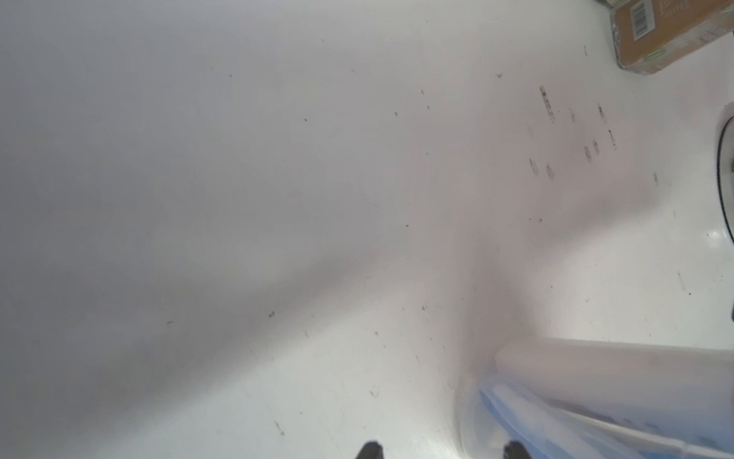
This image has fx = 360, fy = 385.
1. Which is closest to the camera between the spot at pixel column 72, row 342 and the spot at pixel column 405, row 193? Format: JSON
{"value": "spot at pixel column 72, row 342"}
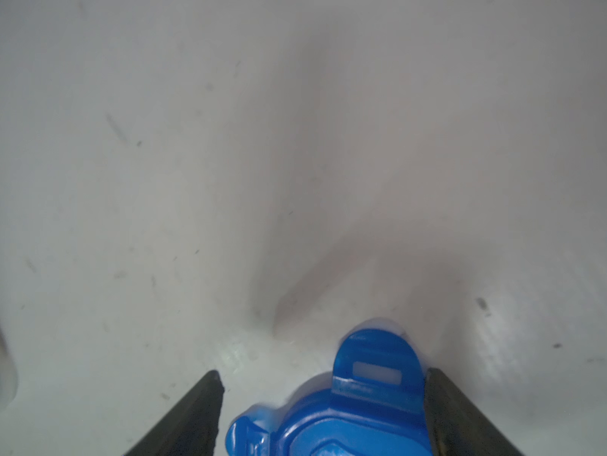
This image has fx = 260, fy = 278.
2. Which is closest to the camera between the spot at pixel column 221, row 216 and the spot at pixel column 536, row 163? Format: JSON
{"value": "spot at pixel column 536, row 163"}
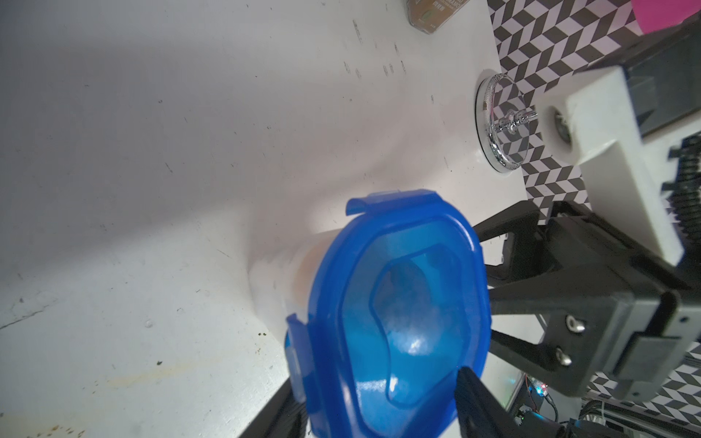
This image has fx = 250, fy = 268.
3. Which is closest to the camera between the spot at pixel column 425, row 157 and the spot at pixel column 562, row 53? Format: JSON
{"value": "spot at pixel column 425, row 157"}
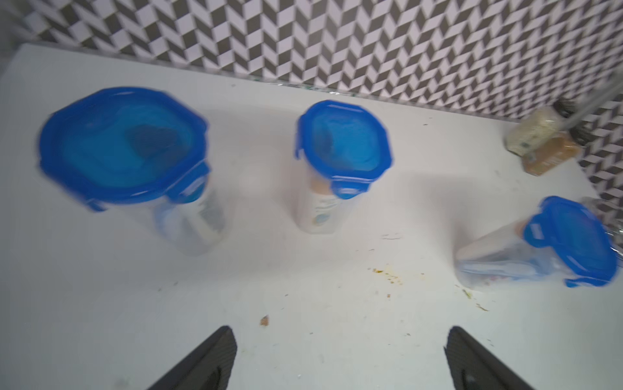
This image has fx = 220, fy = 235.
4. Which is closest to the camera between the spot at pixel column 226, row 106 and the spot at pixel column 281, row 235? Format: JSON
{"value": "spot at pixel column 281, row 235"}
